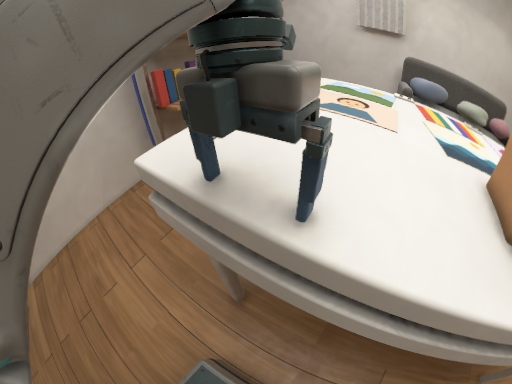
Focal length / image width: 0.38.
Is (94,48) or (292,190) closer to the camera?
(94,48)

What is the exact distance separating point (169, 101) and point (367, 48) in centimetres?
229.3

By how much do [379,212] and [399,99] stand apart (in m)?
0.678

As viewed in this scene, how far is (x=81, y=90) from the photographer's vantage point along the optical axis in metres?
0.033

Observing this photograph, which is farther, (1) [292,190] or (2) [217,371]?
(2) [217,371]

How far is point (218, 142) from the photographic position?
0.307 metres

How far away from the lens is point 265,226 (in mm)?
178

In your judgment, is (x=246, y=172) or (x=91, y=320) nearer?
(x=246, y=172)

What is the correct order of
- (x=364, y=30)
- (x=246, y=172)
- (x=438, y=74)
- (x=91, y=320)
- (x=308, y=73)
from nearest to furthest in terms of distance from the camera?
(x=308, y=73), (x=246, y=172), (x=91, y=320), (x=438, y=74), (x=364, y=30)

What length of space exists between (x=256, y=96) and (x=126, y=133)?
63.46 inches

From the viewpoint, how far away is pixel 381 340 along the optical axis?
160 millimetres

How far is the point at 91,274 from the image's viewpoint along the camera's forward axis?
0.852 meters

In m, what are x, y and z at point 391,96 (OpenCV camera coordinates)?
(0.520, -0.366, 0.558)

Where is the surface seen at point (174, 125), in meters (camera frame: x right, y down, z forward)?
(-0.573, -0.467, 1.234)

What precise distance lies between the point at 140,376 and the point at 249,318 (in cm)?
61.3

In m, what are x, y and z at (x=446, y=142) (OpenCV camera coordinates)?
(0.451, -0.117, 0.293)

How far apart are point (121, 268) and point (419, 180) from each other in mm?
1333

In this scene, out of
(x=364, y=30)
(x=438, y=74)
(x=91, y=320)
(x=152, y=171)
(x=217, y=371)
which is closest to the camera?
(x=152, y=171)

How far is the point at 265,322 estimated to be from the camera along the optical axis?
2.326 ft

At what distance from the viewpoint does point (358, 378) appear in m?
0.453

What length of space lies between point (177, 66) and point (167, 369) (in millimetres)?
1690

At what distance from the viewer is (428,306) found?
99mm

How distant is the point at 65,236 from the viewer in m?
0.997
